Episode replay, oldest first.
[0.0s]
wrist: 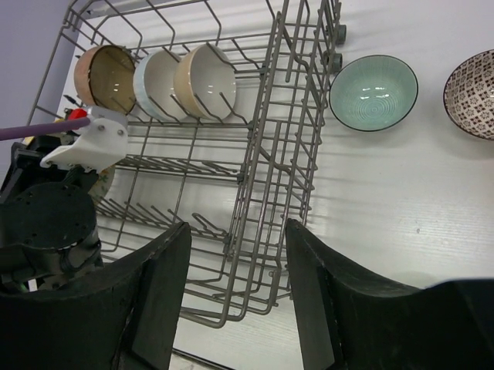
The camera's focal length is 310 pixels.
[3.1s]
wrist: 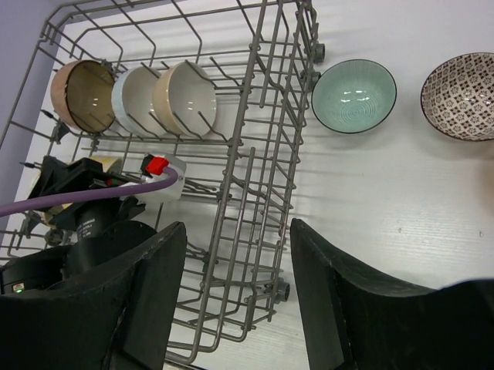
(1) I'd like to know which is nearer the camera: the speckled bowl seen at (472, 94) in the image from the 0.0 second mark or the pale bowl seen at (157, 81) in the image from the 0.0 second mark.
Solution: the speckled bowl
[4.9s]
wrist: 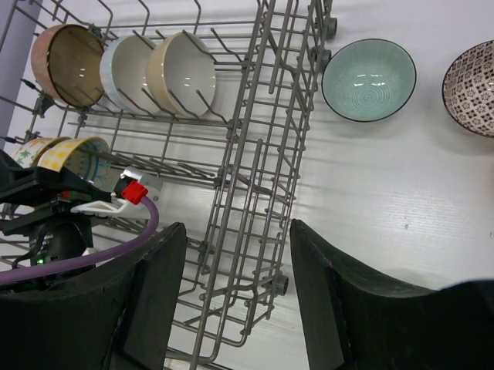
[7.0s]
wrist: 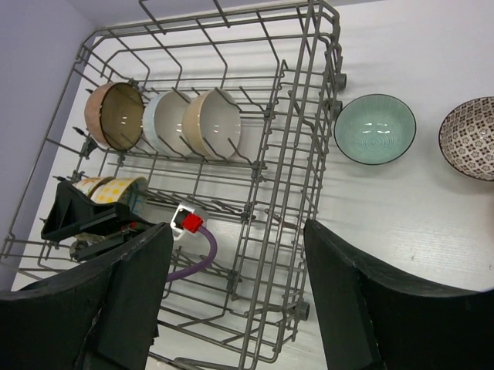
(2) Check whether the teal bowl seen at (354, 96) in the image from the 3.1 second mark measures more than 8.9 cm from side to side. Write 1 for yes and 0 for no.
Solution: 1
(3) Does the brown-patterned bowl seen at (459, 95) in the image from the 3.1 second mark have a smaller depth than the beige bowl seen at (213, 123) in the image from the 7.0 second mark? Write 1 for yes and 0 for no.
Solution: 1
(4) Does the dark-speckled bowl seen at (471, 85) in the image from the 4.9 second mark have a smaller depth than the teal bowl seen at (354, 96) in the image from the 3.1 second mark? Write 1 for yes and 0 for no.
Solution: 1
